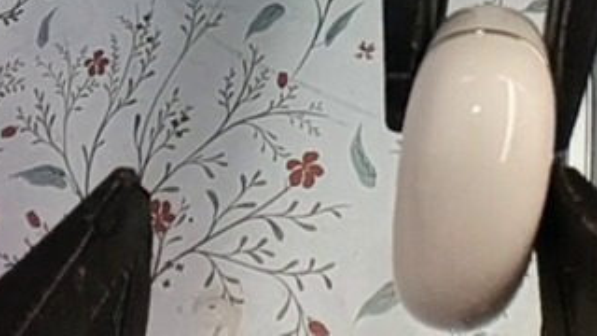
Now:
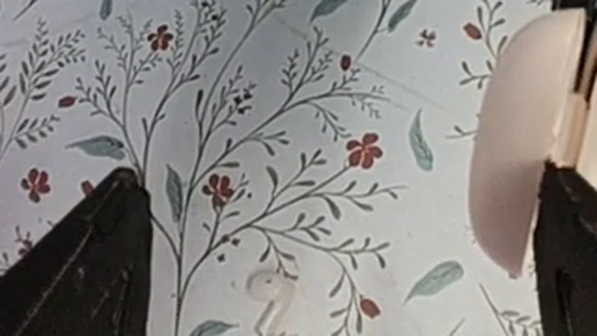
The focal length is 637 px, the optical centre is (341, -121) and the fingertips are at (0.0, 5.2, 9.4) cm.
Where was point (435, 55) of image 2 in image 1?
[374, 67]
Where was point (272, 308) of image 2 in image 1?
[220, 333]
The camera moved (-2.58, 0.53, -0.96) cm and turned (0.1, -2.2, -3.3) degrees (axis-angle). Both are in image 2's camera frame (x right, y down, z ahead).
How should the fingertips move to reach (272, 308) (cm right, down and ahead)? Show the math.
In image 1: (220, 333)
Lens distortion: too large to triangulate
Estimated depth ≈ 24.5 cm
Right of the camera ≈ -3.1 cm
Down from the camera ≈ 19.6 cm
Offset = (right, down, depth) − fingertips = (-3.1, 19.6, 24.5) − (0.0, 5.2, 9.4) = (-3.1, 14.4, 15.1) cm
If I closed now, would that point be between the fingertips? no
